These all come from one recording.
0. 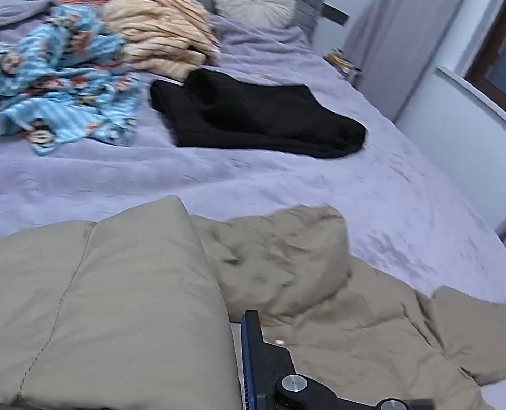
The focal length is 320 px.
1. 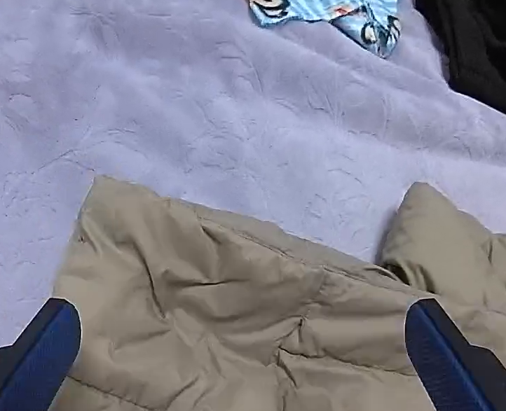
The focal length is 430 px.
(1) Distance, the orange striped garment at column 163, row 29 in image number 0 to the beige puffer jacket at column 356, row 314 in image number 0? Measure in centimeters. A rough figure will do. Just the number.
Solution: 80
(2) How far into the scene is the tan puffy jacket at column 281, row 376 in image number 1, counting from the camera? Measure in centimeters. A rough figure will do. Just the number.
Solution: 22
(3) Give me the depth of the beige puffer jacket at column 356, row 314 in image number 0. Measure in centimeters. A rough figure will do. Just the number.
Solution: 34
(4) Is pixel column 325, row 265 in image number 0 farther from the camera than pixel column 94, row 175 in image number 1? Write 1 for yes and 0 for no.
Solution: 1
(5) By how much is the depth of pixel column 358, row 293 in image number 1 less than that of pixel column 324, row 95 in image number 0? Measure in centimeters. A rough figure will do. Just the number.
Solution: 84
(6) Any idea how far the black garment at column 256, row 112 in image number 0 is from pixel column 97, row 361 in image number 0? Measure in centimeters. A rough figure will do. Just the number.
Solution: 61
